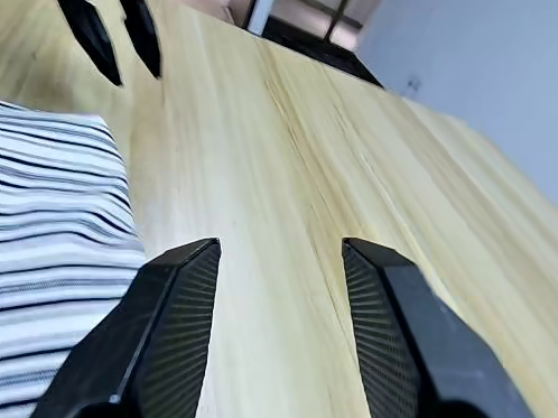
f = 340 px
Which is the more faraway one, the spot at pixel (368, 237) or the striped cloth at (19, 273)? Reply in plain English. When the spot at pixel (368, 237) and the striped cloth at (19, 273) are compared by camera distance, the farther is the spot at pixel (368, 237).
